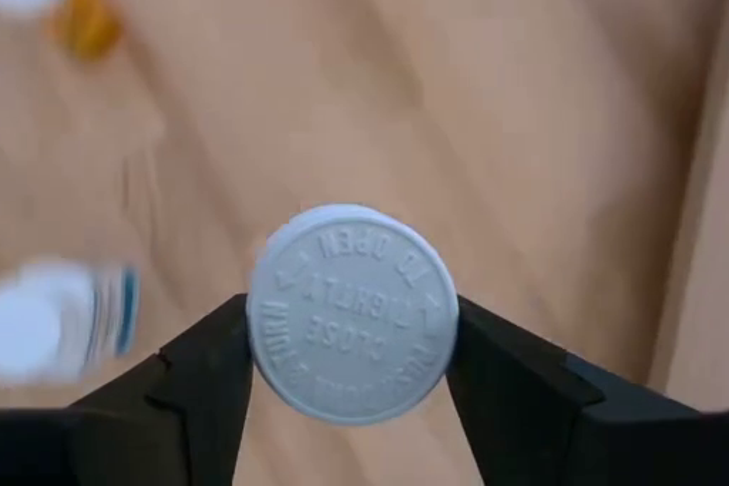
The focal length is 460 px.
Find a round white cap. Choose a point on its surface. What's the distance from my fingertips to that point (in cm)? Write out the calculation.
Where the fingertips would meet: pixel (352, 312), depth ≈ 10.9 cm
Round white cap: pixel (350, 308), depth ≈ 9.0 cm
Ahead = object depth − fingertip depth = 9.0 − 10.9 = -1.9 cm
Right of the fingertips ≈ -0.2 cm
Down from the fingertips ≈ -0.4 cm
Distance = √(ahead² + right² + down²) = √((-1.9)² + (-0.2)² + (-0.4)²) = 2.0 cm
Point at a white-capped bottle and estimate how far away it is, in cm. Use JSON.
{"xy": [50, 322], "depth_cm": 18.6}
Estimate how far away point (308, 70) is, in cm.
27.2
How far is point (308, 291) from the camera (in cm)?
9.1
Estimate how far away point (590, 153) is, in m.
0.27
